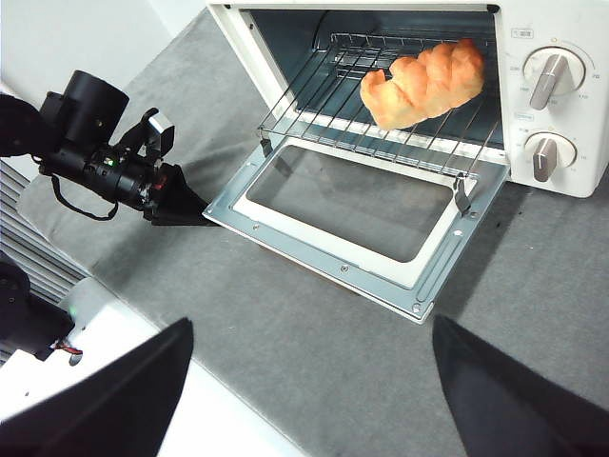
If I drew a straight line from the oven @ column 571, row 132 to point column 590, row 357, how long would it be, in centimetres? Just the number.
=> 16
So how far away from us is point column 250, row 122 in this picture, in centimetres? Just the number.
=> 64
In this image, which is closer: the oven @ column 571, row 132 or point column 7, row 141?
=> oven @ column 571, row 132
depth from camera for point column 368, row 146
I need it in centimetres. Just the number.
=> 48
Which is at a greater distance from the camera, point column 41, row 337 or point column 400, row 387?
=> point column 41, row 337
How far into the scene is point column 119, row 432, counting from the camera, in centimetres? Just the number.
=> 8
